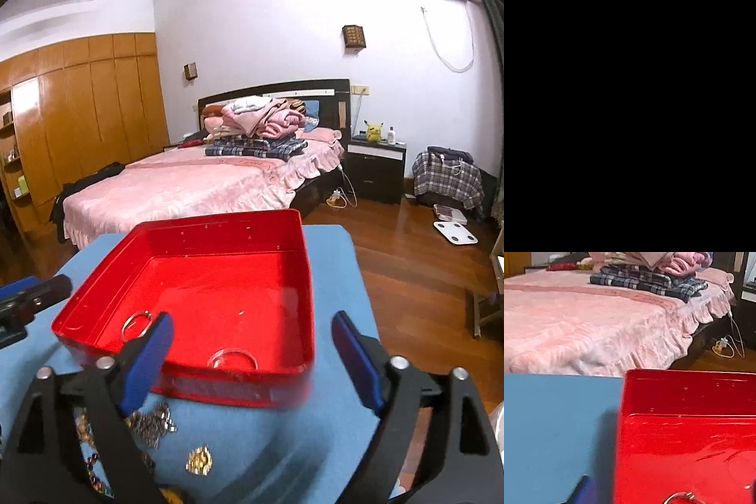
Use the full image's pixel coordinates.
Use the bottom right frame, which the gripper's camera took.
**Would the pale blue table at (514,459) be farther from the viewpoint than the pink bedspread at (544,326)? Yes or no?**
No

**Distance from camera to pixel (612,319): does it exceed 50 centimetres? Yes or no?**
Yes

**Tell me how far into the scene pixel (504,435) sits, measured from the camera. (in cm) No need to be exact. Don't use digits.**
Thirty-one centimetres

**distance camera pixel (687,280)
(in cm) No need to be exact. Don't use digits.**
One hundred thirty-two centimetres

